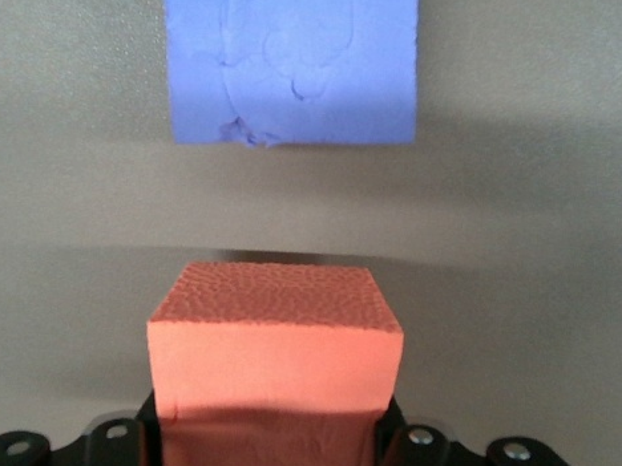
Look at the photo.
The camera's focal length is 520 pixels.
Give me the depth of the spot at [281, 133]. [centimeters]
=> It's roughly 12.8 centimeters from the lens.
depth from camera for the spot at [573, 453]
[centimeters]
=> That's 22.1 centimeters.
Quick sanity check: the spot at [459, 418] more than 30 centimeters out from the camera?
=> no
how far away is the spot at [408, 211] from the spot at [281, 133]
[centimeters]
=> About 8.1 centimeters apart.
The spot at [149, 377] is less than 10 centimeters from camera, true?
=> no
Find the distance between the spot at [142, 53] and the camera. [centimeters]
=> It's 17.9 centimeters away.
